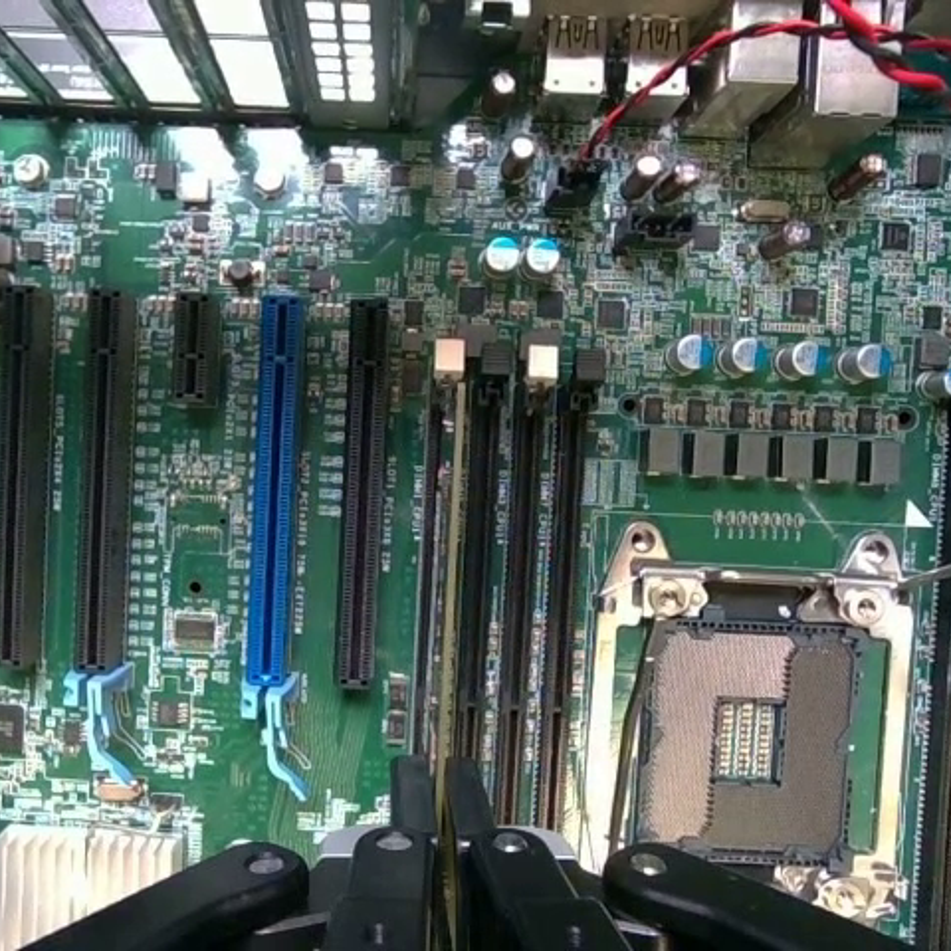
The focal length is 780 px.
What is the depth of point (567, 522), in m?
0.188
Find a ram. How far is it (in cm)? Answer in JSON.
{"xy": [438, 593], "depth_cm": 19.0}
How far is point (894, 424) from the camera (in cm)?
18.7
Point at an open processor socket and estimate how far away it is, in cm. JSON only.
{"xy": [761, 734], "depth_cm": 18.8}
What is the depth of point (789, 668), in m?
0.188
